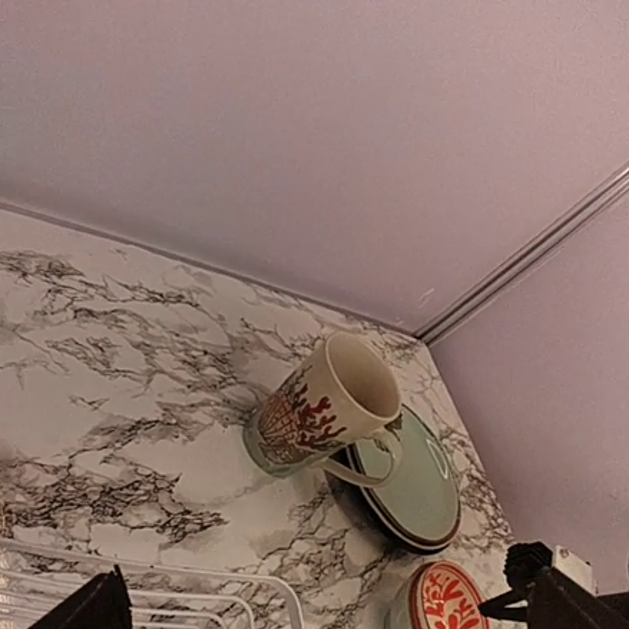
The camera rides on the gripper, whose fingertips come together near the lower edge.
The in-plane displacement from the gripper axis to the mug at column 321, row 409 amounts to 0.1 inches left and 4.8 inches down.
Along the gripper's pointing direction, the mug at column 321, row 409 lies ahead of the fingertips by 11.1 inches.
